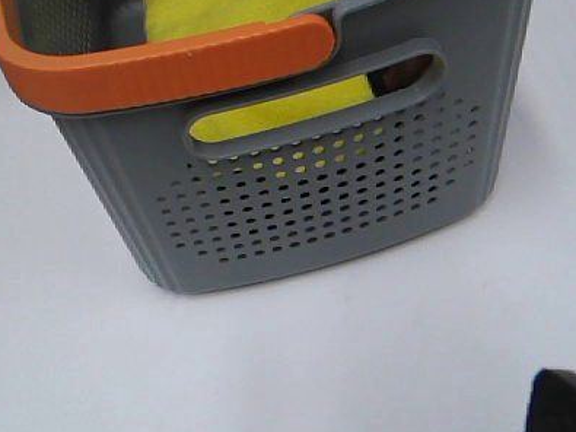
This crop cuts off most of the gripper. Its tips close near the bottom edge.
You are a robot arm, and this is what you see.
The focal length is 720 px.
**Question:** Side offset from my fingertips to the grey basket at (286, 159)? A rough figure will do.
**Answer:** right by 26 millimetres

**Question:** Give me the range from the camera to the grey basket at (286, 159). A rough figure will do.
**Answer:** 351 millimetres

